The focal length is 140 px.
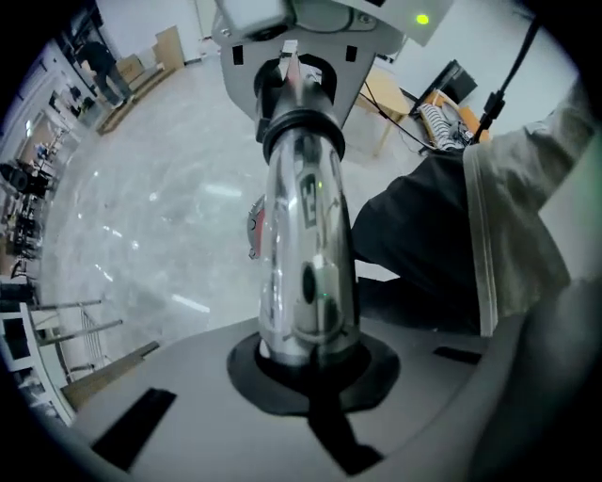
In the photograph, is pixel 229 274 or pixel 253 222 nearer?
pixel 253 222

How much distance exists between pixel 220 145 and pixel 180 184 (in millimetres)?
415

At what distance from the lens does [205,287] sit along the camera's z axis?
704 millimetres

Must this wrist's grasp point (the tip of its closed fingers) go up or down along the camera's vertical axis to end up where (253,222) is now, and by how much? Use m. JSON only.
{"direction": "up", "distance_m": 0.113}

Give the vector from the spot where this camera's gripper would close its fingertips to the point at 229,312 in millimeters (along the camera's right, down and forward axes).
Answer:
(-424, 352, 591)

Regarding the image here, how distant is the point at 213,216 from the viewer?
0.78 meters

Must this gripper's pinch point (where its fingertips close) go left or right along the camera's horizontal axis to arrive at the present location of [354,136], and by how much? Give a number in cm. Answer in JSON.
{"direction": "right", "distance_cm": 43.8}

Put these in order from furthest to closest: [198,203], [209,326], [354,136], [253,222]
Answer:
[354,136], [198,203], [209,326], [253,222]

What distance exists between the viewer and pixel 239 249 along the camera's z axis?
768 mm

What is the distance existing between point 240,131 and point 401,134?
1651mm

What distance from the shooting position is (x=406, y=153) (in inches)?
44.01

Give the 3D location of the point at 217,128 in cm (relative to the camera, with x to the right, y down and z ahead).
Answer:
(-71.8, -93.9, 89.5)

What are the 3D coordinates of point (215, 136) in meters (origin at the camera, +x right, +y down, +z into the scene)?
(-0.702, -0.829, 0.878)

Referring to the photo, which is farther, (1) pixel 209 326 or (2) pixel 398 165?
(2) pixel 398 165

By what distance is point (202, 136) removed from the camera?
866 millimetres

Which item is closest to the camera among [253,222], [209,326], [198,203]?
[253,222]

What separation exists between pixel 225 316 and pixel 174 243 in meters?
0.56

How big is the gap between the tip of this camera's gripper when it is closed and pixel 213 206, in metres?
0.93

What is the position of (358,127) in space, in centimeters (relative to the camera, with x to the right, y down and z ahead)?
(52.3, -107.3, 108.7)

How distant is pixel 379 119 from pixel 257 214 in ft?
5.80

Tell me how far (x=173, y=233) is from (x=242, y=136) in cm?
86.0

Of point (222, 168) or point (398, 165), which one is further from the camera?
point (398, 165)

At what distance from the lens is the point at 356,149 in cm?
102.0

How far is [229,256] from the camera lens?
2.478 ft

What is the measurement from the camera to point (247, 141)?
2.959 feet

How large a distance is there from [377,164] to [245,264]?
1247mm

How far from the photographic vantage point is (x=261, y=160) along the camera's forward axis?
2.904 ft
